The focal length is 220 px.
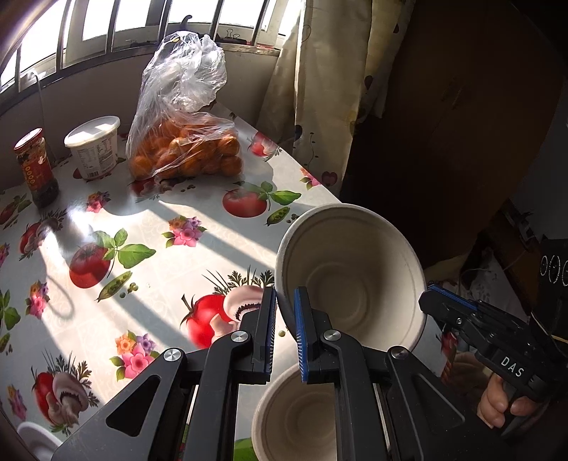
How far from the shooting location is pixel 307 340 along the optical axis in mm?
75

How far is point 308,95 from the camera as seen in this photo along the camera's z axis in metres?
0.434

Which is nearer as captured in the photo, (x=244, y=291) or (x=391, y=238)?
(x=391, y=238)

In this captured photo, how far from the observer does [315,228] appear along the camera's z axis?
167mm

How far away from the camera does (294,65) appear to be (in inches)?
19.22

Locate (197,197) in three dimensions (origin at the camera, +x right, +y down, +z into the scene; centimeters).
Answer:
(-12.9, -6.2, 31.2)

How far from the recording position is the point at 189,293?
21.8 cm

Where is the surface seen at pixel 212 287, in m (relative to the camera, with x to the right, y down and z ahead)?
(-0.078, 0.055, 0.230)

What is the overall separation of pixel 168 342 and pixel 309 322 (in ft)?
0.550

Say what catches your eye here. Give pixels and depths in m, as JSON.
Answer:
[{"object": "worktop", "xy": [149, 227], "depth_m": 0.255}]

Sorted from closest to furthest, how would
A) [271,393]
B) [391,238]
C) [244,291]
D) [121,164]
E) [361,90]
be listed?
[271,393]
[391,238]
[244,291]
[121,164]
[361,90]

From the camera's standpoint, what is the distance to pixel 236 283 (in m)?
0.241

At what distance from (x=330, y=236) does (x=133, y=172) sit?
31.1 cm

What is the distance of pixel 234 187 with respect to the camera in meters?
0.348

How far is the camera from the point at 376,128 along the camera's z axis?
80.4cm

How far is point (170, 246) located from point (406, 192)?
914 mm

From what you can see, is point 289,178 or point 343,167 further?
point 343,167

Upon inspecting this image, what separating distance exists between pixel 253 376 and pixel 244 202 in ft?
0.945
